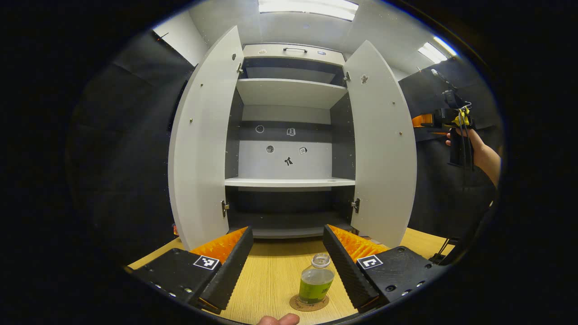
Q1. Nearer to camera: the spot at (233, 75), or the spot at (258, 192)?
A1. the spot at (233, 75)

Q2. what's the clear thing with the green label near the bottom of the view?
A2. It's a small bottle.

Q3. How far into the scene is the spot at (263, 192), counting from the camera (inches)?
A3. 26.6 inches

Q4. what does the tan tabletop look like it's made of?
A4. It looks like wood or a wood-grain laminate.

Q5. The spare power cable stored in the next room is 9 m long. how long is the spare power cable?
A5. The spare power cable is 9 m long.

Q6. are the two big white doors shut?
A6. No, both doors are wide open.

